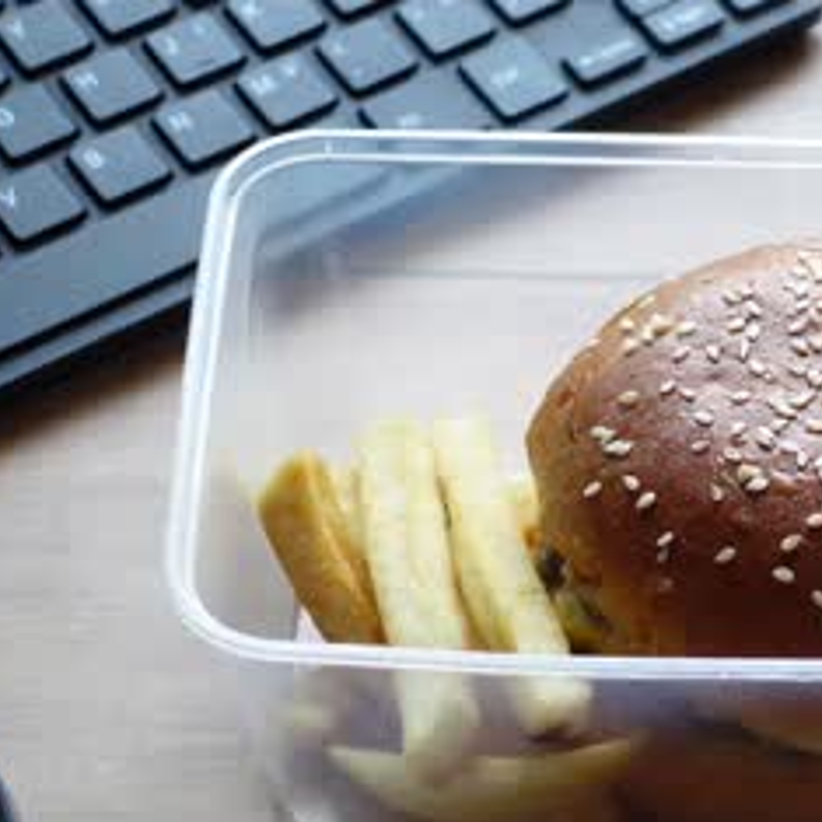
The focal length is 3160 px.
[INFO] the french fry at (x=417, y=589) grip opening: 12 millimeters
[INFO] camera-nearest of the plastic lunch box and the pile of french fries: the pile of french fries
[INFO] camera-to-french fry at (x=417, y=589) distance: 478 millimeters
